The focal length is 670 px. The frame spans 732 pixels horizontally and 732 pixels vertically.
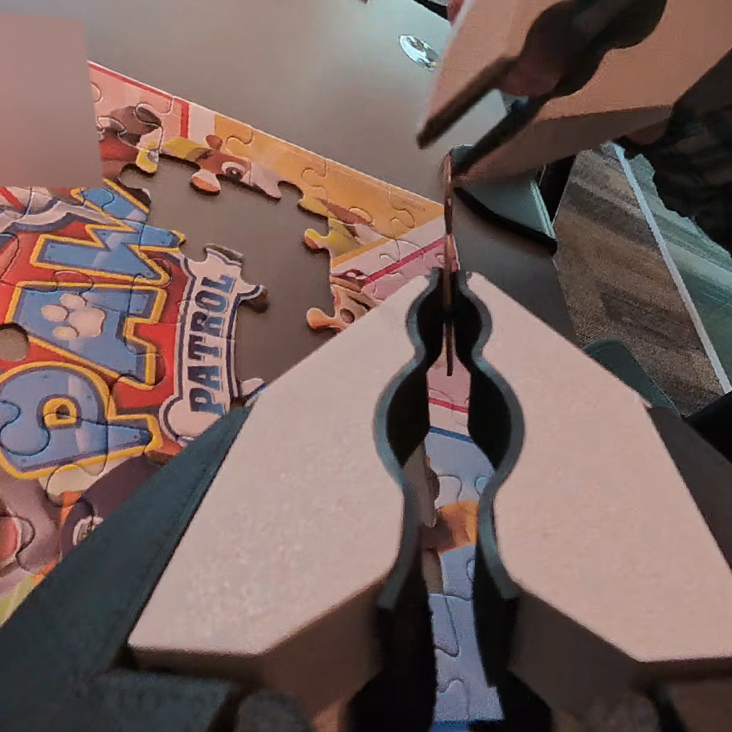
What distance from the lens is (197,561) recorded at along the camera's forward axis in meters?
0.08

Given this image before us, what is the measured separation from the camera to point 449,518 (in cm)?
21.7

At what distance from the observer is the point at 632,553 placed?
7.0 cm

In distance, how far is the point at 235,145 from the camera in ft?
0.91

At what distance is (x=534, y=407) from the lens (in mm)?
93

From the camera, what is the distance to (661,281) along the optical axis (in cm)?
210.6

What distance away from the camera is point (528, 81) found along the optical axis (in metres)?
0.21

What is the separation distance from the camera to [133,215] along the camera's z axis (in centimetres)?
23.1

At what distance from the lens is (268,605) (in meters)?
0.07
